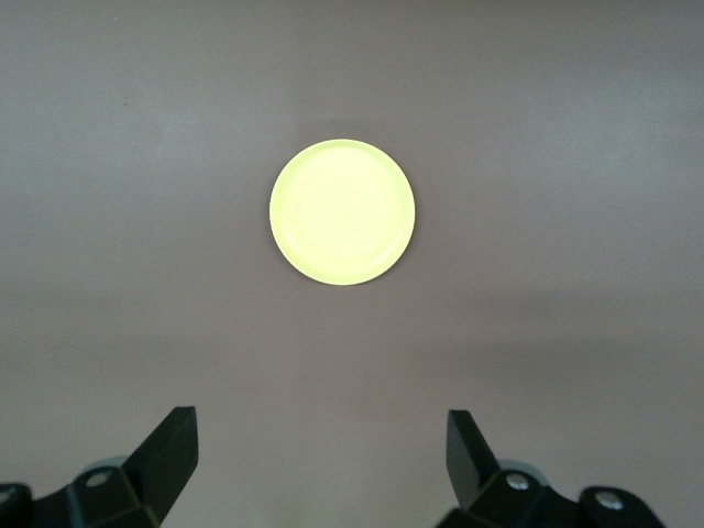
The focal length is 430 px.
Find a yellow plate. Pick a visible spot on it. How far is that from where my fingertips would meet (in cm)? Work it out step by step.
Where the fingertips would meet: at (326, 420), depth: about 16.4 cm
Yellow plate: at (341, 208), depth: about 55.1 cm
Forward = object depth - fingertip depth = 55.1 - 16.4 = 38.7 cm
Right of the fingertips: about -0.6 cm
Down from the fingertips: about -13.4 cm
Total distance = sqrt(forward^2 + right^2 + down^2) = sqrt(38.7^2 + (-0.6)^2 + (-13.4)^2) = 41.0 cm
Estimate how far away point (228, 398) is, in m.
0.594
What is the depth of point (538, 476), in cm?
59.6
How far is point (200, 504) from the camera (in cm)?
61.6
